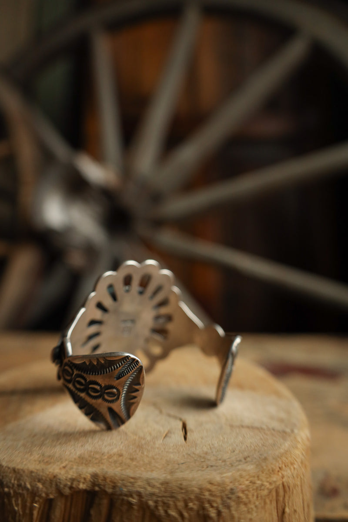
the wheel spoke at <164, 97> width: 43 millimeters
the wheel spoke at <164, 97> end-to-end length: 360 millimeters
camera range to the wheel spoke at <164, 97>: 1107 millimeters
